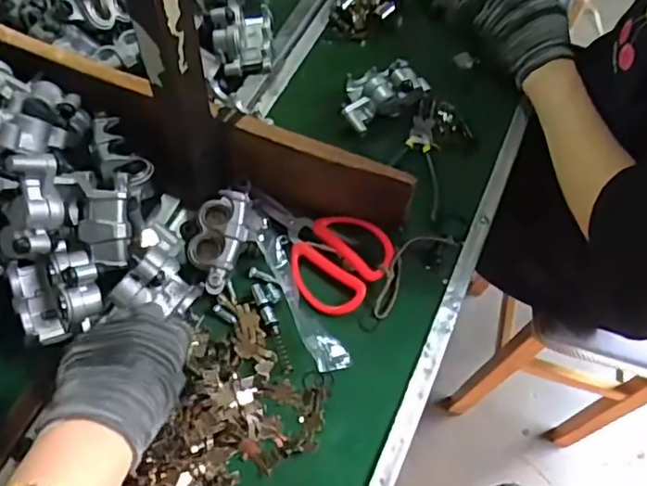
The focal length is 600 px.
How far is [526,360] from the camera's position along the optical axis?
3.160ft

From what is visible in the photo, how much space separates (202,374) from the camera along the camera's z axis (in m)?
0.513

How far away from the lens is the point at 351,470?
1.602ft

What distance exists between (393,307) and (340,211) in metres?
0.104

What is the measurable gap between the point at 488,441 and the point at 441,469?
4.47 inches

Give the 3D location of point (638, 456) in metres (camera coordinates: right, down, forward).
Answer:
(0.643, 0.437, 1.232)

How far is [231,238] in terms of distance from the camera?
52.4 cm

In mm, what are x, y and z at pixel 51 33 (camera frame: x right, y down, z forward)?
(-291, -223, 644)

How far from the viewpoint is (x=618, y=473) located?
1.251 m

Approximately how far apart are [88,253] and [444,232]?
1.099 feet

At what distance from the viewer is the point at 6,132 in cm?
45.6

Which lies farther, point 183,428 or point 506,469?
point 506,469

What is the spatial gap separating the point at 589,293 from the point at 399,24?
416 millimetres

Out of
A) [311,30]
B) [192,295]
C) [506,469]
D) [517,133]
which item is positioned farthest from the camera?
[506,469]

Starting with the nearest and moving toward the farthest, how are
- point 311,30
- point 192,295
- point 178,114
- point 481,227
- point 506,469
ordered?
point 178,114 < point 192,295 < point 481,227 < point 311,30 < point 506,469

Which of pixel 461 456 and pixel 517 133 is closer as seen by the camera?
pixel 517 133

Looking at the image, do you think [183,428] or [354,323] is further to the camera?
[354,323]

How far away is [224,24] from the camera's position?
664 mm

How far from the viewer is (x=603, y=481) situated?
1.266m

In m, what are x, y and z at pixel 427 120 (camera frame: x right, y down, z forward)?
(0.116, -0.137, 0.671)

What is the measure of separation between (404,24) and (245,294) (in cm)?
43.6

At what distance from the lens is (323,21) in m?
0.746

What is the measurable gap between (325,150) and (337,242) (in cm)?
9.5
